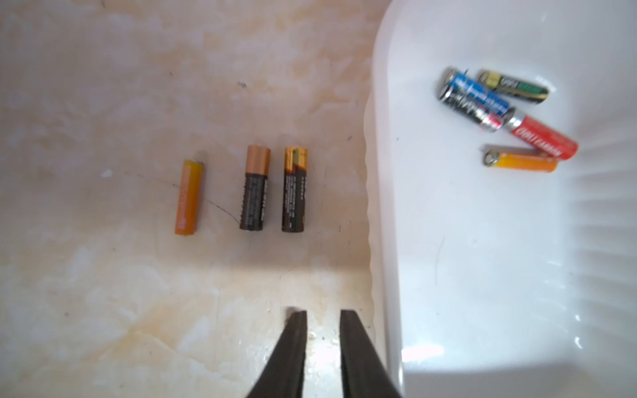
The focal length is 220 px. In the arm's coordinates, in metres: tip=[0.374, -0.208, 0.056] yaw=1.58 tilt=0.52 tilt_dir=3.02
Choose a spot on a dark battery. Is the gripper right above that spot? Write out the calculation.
Dark battery: pixel (295, 174)
Going straight down, the gripper lands at: (315, 283)
Gap right in the picture ≈ -0.012 m
Gap up in the picture ≈ 0.065 m
Picture right, in the arm's axes = (cos(yaw), sin(yaw)) = (cos(1.58), sin(1.58)) = (-0.009, 1.000)
Picture up, in the arm's axes = (-sin(yaw), cos(yaw)) = (-1.000, -0.009)
Move = gap right × picture right + gap up × picture up = -0.012 × (-0.009, 1.000) + 0.065 × (-1.000, -0.009) = (-0.065, -0.013) m
Goal = tip + move = (0.374, -0.208) + (-0.065, -0.013) = (0.309, -0.221) m
Distance to move = √((-0.065)² + (-0.013)²) = 0.066 m
Lined up (within 0.02 m)? 0.066 ≥ 0.02, so no
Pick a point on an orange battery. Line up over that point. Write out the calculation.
Orange battery: pixel (193, 167)
Going straight down, the gripper lands at: (315, 283)
Gap right in the picture ≈ -0.074 m
Gap up in the picture ≈ 0.070 m
Picture right, in the arm's axes = (cos(yaw), sin(yaw)) = (cos(1.58), sin(1.58)) = (-0.009, 1.000)
Picture up, in the arm's axes = (-sin(yaw), cos(yaw)) = (-1.000, -0.009)
Move = gap right × picture right + gap up × picture up = -0.074 × (-0.009, 1.000) + 0.070 × (-1.000, -0.009) = (-0.069, -0.075) m
Goal = tip + move = (0.374, -0.208) + (-0.069, -0.075) = (0.305, -0.283) m
Distance to move = √((-0.069)² + (-0.075)²) = 0.102 m
Lined up before the move (within 0.02 m)? 0.102 ≥ 0.02, so no
